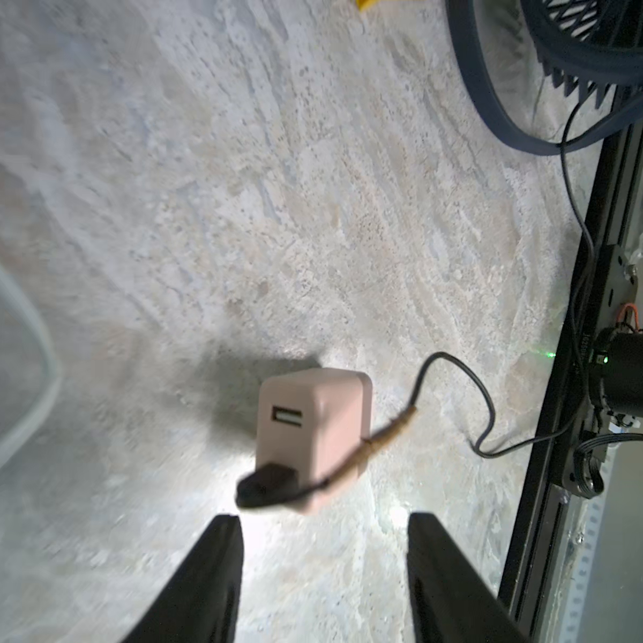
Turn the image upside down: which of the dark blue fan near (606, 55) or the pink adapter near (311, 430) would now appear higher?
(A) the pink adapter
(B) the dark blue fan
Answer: (A)
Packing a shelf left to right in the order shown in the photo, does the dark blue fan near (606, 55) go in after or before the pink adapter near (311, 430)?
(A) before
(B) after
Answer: (B)
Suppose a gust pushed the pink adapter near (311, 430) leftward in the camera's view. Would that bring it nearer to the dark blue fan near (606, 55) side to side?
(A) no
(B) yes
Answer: (A)
